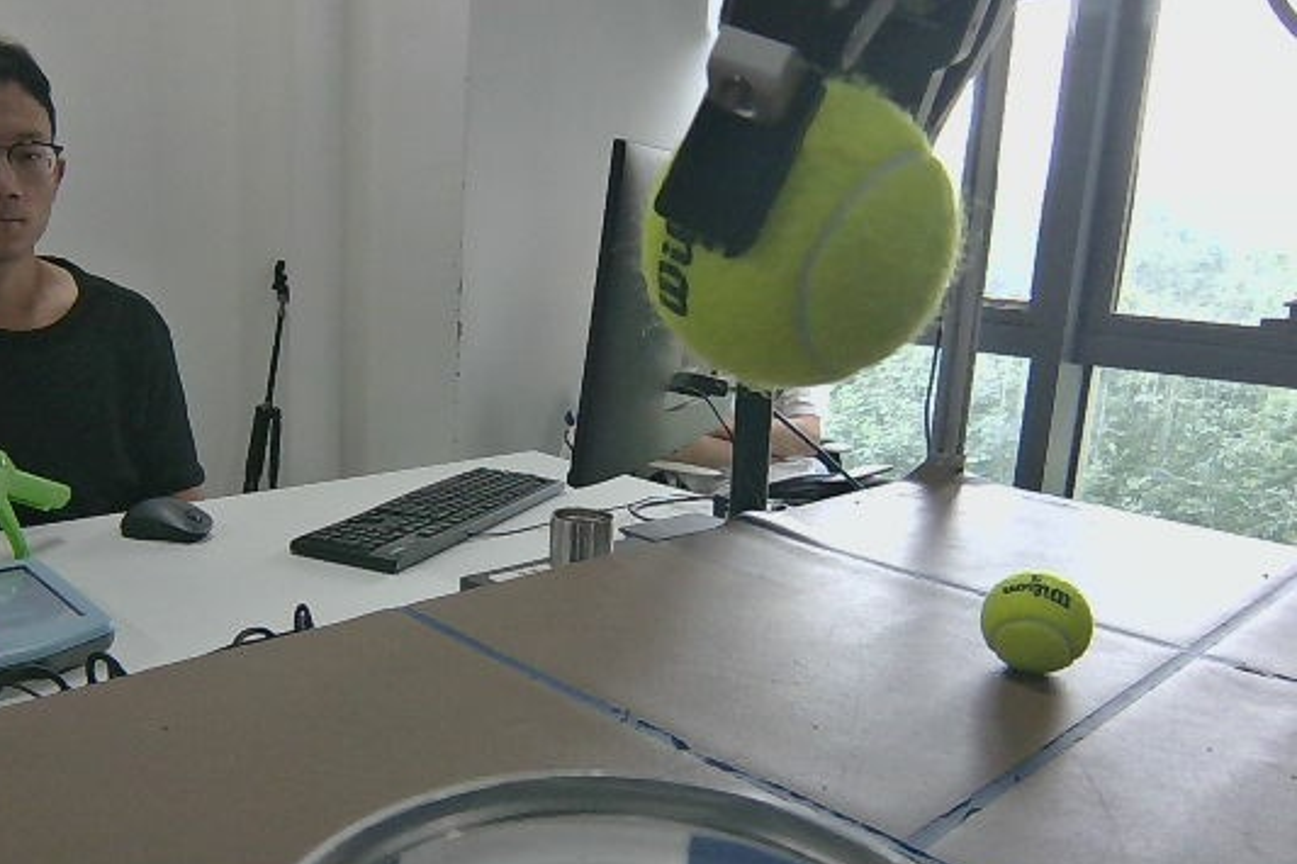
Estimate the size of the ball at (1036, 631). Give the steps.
True span ≈ 6.5 cm
Endpoints: (1036, 573), (1036, 672)
Apparent span = 672 − 573 = 99 px
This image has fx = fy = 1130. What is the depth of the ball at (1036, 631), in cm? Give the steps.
Distance = focal length × true span ÷ apparent span = 1130 × 6.5 ÷ 99 = 74.2 cm
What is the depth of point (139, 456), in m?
1.46
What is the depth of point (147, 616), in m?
1.03
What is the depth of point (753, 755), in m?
0.62
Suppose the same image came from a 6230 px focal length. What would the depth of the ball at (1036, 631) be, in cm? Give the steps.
Distance = focal length × true span ÷ apparent span = 6230 × 6.5 ÷ 99 = 409.0 cm
